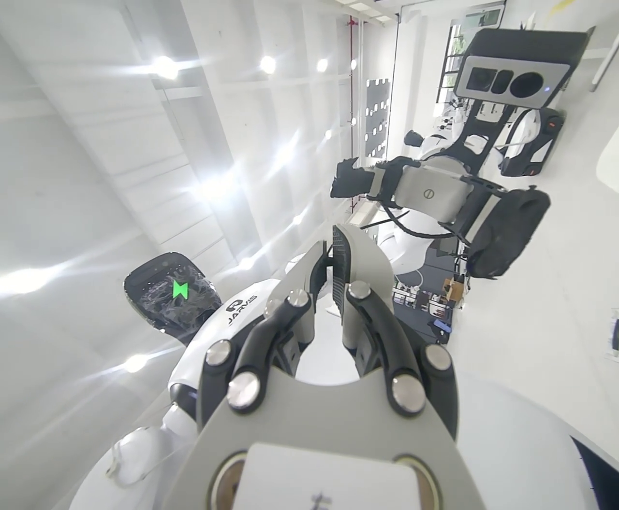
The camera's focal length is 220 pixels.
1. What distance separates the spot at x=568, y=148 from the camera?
158.6cm or so.
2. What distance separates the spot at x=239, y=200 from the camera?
376.0cm or so.
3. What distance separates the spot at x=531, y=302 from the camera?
160.2cm or so.
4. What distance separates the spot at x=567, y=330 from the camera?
121.5cm or so.
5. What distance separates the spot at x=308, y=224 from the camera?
624.7cm or so.
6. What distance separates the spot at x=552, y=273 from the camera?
146.4cm or so.
